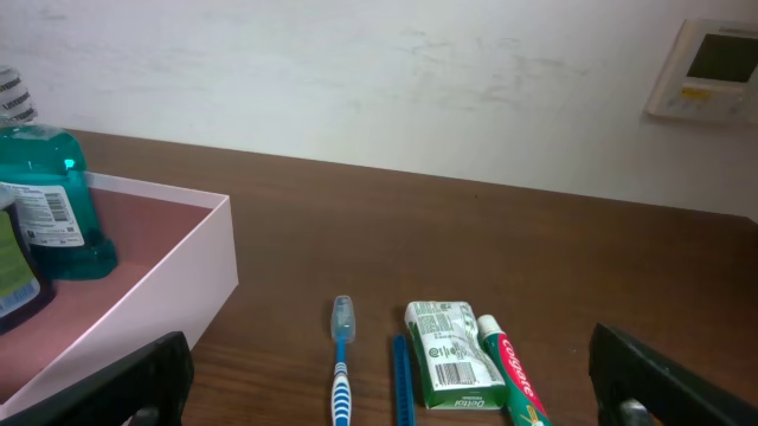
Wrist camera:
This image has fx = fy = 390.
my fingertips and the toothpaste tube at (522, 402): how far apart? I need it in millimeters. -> About 210mm.
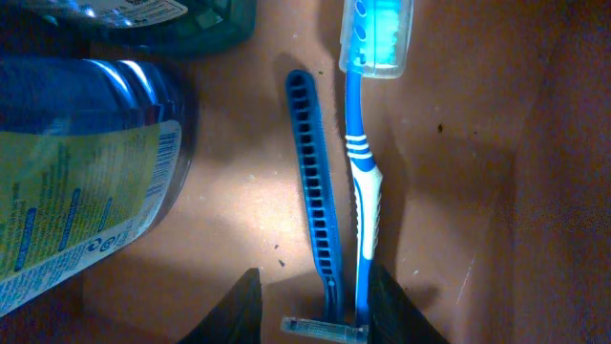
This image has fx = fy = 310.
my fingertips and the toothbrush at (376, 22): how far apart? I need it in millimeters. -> About 89mm.
